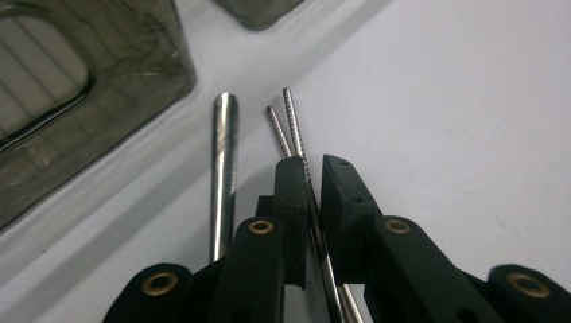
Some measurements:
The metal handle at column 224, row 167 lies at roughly 11.6 cm from the camera.
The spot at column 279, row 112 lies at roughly 12.6 cm from the camera.
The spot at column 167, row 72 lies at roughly 10.7 cm from the camera.
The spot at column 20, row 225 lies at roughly 10.3 cm from the camera.
